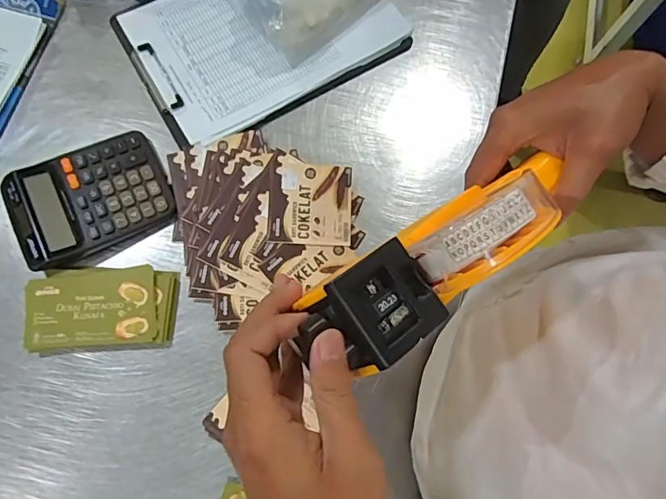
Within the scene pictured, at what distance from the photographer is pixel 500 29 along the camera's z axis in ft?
1.988

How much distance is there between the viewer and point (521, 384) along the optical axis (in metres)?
0.304

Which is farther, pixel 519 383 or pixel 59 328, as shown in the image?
pixel 59 328

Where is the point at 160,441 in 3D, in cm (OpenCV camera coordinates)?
(-17.5, 19.5, 49.0)

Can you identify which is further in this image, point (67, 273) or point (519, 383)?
point (67, 273)

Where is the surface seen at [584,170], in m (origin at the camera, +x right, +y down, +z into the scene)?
(0.157, -0.050, 0.304)

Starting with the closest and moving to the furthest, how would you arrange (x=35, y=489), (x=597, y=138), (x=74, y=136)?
1. (x=597, y=138)
2. (x=35, y=489)
3. (x=74, y=136)

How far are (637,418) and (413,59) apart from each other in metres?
0.487

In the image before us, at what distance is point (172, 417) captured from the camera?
0.495 m

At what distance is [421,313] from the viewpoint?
0.258m

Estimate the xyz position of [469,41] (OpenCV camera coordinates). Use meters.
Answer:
(0.169, -0.259, 0.603)

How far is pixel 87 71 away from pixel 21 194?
0.176 m

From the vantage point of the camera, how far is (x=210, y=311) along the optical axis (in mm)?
510

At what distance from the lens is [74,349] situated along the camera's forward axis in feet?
1.644

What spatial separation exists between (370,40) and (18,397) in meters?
0.561

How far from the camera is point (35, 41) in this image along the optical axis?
57.9cm

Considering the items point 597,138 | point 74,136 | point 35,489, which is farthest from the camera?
point 74,136

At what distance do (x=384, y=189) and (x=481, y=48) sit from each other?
0.223 metres

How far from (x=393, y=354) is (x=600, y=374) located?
4.14 inches

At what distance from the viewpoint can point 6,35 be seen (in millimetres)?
579

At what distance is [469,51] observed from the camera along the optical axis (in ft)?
1.964

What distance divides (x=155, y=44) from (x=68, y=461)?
478 mm
